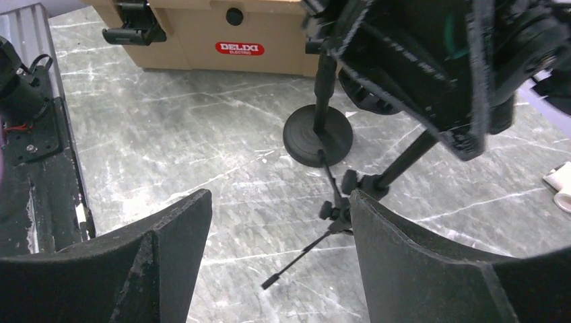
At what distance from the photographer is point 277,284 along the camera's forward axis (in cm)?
36.9

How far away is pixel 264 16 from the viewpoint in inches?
15.74

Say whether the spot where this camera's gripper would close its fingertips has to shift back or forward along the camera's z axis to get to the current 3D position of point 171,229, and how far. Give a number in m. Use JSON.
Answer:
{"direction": "back", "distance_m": 0.048}

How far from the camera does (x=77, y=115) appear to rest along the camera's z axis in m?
0.492

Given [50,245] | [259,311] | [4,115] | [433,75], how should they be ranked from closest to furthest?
[433,75] < [259,311] < [50,245] < [4,115]

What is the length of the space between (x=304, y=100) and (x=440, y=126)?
14.81 inches

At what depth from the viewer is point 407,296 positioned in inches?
2.97

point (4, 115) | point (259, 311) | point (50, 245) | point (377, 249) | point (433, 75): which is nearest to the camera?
point (377, 249)

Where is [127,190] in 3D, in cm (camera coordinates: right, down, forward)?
(-24.2, 4.4, 43.0)

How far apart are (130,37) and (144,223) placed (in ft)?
1.161

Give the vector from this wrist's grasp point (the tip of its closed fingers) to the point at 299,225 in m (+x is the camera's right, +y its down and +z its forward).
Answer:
(0.018, 0.072, 0.256)

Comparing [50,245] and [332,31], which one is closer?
[332,31]

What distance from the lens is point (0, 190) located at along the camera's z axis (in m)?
0.423

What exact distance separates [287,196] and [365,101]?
0.183 meters

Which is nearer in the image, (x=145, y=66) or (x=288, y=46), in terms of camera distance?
(x=288, y=46)

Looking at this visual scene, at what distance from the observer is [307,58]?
0.471 m

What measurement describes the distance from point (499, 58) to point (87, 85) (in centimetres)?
61.0

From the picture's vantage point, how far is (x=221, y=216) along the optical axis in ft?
1.350

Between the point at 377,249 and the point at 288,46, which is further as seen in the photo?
the point at 288,46

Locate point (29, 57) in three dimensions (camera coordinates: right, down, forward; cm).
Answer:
(-49.4, -19.4, 54.7)

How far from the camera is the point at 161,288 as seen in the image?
94mm

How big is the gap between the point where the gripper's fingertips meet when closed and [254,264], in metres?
0.264

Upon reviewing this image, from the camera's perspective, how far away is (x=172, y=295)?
0.335 feet

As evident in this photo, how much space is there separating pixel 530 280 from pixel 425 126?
0.114 meters

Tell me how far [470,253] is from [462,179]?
1.384 feet

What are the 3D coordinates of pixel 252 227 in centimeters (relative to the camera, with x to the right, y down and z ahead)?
(-5.3, 9.3, 40.5)

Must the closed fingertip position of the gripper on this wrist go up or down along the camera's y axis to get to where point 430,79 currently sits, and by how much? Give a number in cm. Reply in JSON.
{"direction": "up", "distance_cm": 5.4}
